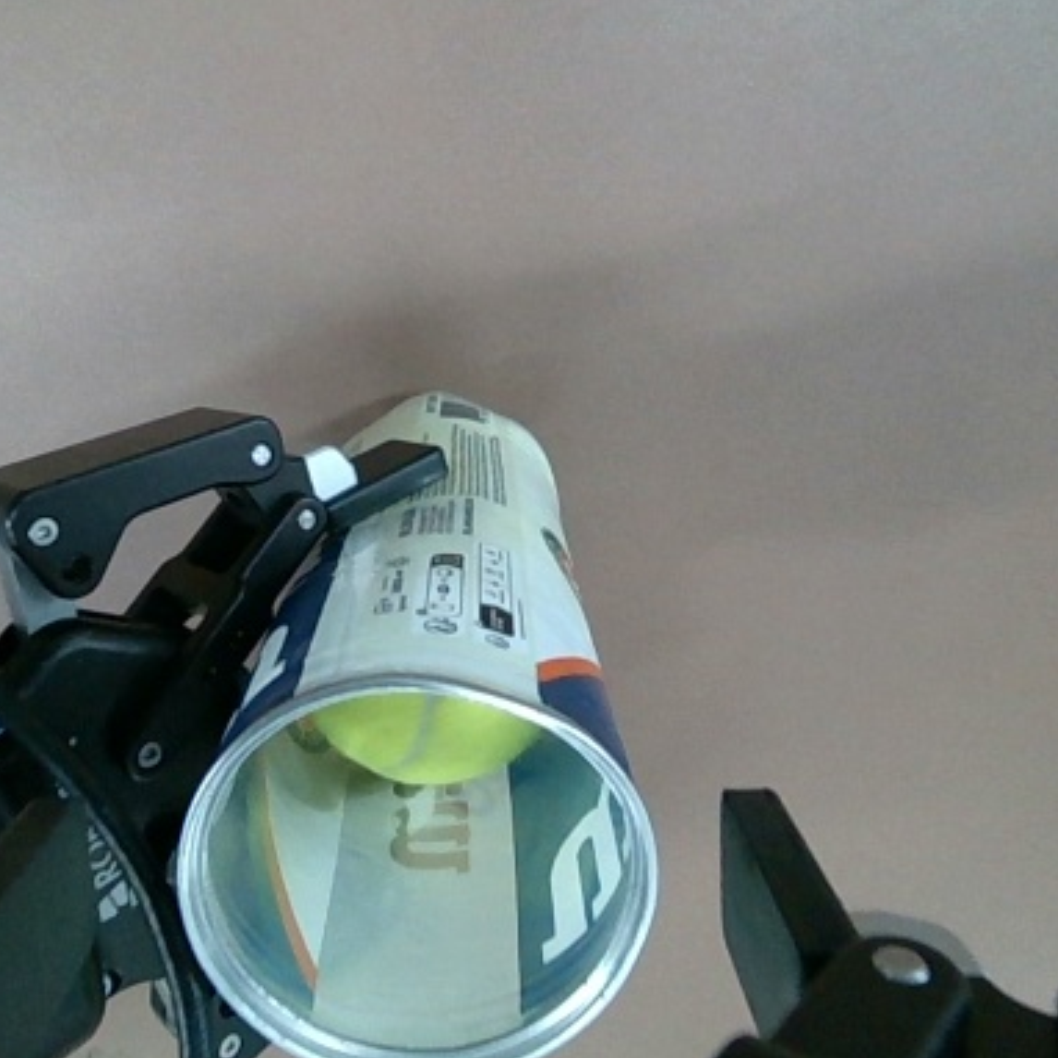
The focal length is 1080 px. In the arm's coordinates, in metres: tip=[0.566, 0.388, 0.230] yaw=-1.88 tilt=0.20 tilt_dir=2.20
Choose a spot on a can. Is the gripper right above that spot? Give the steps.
Can: at (472, 558)
Going straight down, the gripper lands at: (497, 480)
Offset right in the image ≈ 0.001 m
Offset up in the image ≈ 0.007 m (measured parallel to the ground, though from here the point appears below the landing spot)
Image right, in the arm's axes = (cos(yaw), sin(yaw)) = (cos(-1.88), sin(-1.88)) = (-0.304, -0.953)
Image up, in the arm's axes = (-sin(yaw), cos(yaw)) = (0.953, -0.304)
Move = offset right × image right + offset up × image up = 0.001 × (-0.304, -0.953) + 0.007 × (0.953, -0.304) = (0.006, -0.003) m
Target = tip + move = (0.566, 0.388) + (0.006, -0.003) = (0.572, 0.385) m
Distance to move = √(0.006² + (-0.003)²) = 0.007 m
Lined up (within 0.02 m)? 0.007 < 0.02, so yes
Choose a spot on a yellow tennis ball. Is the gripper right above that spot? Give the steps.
Yellow tennis ball: at (416, 732)
Going straight down, the gripper lands at: (497, 480)
Offset right in the image ≈ -0.012 m
Offset up in the image ≈ -0.035 m
Image right, in the arm's axes = (cos(yaw), sin(yaw)) = (cos(-1.88), sin(-1.88)) = (-0.304, -0.953)
Image up, in the arm's axes = (-sin(yaw), cos(yaw)) = (0.953, -0.304)
Move = offset right × image right + offset up × image up = -0.012 × (-0.304, -0.953) + (-0.035) × (0.953, -0.304) = (-0.030, 0.022) m
Target = tip + move = (0.566, 0.388) + (-0.030, 0.022) = (0.536, 0.410) m
Distance to move = √((-0.030)² + 0.022²) = 0.037 m
Lined up (within 0.02 m)? 0.037 ≥ 0.02, so no
